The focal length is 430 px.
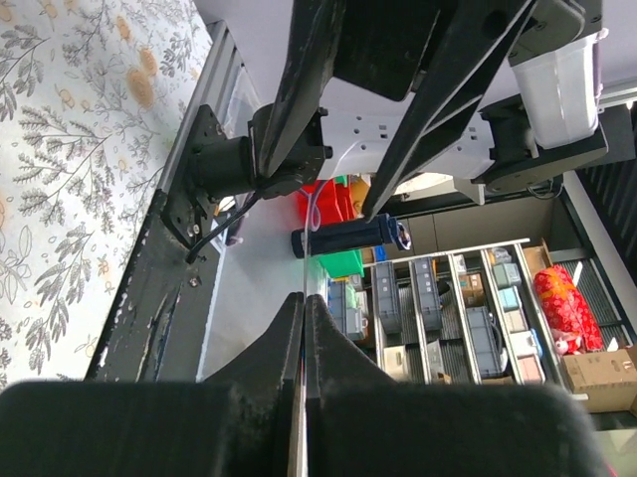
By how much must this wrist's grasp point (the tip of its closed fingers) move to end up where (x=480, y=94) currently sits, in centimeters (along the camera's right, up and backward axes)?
(7.3, 8.1, -3.4)

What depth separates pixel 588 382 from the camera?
10.833ft

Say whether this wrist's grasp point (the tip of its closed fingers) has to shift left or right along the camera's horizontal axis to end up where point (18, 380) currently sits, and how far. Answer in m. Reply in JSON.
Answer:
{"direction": "left", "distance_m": 0.170}

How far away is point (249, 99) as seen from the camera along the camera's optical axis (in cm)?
71.0

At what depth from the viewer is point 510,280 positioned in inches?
155.09

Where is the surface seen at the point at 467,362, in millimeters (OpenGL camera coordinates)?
(1284, -1073, -3695)

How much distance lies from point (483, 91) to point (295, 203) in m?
0.702

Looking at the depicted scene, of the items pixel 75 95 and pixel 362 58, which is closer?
pixel 362 58

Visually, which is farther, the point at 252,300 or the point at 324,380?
the point at 252,300

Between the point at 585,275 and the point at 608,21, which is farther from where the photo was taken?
the point at 585,275

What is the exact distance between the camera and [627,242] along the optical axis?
3910mm

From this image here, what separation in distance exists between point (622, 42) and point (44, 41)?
813mm

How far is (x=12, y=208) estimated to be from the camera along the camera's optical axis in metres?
0.258

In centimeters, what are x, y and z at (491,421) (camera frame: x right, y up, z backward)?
(1.3, -1.4, -3.2)

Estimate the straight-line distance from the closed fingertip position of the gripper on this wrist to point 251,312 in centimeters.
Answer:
43.3

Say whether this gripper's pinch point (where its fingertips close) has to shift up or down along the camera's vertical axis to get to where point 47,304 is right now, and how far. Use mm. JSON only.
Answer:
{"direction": "down", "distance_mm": 22}

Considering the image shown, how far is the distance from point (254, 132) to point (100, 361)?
261 millimetres

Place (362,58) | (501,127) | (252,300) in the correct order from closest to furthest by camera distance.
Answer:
(362,58) < (501,127) < (252,300)

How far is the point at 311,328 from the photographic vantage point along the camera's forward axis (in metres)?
0.104

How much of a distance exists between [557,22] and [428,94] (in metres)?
0.154

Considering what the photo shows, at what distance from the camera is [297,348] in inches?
3.65

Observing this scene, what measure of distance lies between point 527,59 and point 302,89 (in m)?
0.198

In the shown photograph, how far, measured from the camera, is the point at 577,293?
375.0 centimetres

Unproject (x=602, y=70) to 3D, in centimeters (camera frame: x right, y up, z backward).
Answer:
(48.9, 29.0, -74.1)

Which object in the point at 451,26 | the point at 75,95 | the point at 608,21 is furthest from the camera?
the point at 608,21

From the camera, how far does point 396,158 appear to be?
0.157 m

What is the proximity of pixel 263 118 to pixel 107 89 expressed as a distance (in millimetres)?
144
